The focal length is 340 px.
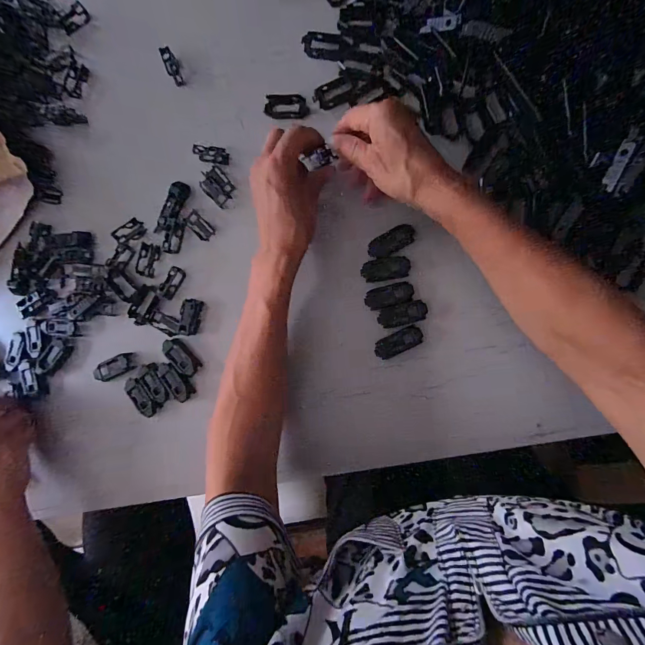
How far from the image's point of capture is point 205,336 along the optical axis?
40.0 cm

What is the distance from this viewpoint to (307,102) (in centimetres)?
38.9

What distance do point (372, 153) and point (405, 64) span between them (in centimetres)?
14.8

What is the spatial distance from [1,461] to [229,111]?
0.47 metres

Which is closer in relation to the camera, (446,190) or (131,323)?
(446,190)

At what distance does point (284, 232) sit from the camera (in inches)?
12.62

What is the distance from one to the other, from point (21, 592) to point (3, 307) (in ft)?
1.07

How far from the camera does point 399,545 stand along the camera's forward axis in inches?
9.92

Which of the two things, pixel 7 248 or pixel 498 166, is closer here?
pixel 498 166

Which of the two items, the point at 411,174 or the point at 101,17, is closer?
the point at 411,174

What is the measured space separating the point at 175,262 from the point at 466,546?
39.7cm

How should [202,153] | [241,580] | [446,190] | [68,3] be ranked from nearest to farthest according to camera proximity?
[241,580]
[446,190]
[202,153]
[68,3]

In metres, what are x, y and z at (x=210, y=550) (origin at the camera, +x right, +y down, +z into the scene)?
(-0.082, 0.166, 0.251)

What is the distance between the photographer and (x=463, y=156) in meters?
0.36

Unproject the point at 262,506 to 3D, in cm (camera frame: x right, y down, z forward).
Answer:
(-4.9, 15.2, 28.5)

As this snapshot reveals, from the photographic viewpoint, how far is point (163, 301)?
0.41m

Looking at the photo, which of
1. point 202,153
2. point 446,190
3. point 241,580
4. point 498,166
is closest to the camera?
point 241,580

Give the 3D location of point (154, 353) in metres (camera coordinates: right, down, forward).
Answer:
(-0.194, 0.036, 0.398)

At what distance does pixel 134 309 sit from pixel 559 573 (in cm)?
45.2

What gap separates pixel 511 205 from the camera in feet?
1.13

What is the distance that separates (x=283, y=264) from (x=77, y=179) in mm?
325

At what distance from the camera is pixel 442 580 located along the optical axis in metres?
0.23

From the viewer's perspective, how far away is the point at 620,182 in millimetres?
285
